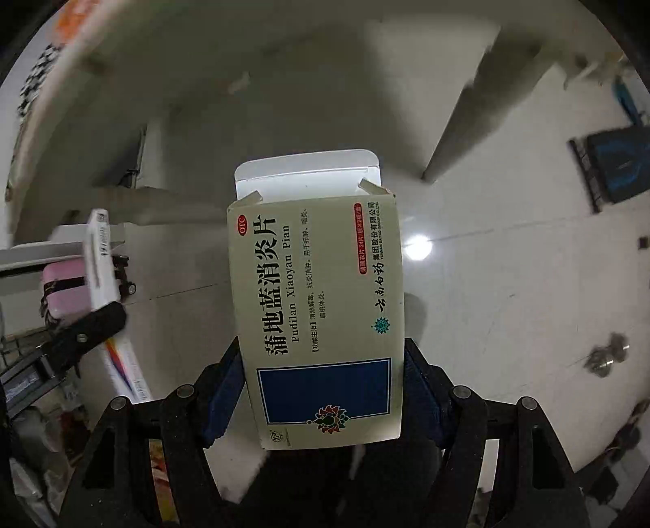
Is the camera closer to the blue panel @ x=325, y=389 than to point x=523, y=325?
Yes
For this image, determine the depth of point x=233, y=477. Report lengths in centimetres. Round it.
53 cm
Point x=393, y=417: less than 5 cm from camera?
No
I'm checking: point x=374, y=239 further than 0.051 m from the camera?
Yes
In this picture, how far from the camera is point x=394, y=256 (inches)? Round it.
4 in
